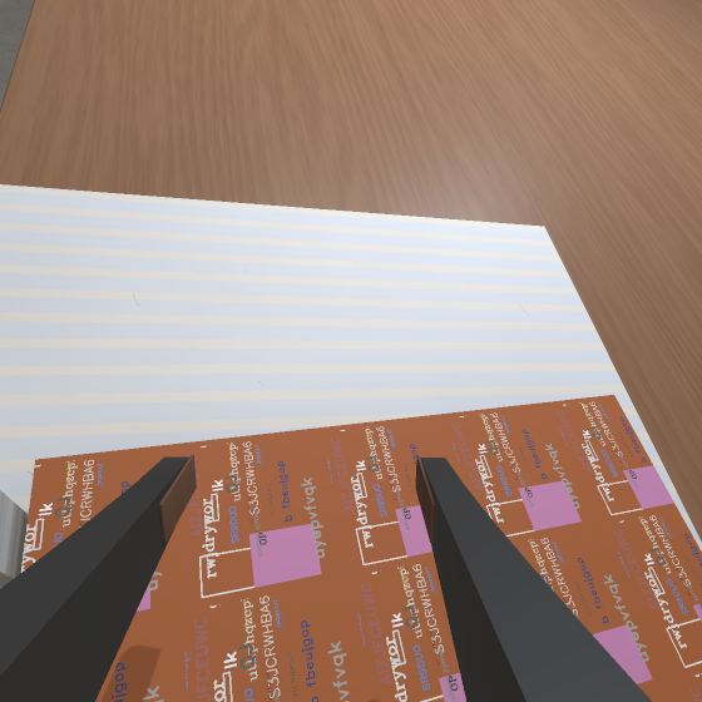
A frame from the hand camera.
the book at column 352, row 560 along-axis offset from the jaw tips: 2.4 cm
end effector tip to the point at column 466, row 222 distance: 24.2 cm
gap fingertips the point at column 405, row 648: 7.5 cm
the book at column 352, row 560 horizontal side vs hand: right
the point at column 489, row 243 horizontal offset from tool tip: right by 10.6 cm
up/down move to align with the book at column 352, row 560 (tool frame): down by 4.8 cm
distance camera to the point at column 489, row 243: 31.8 cm
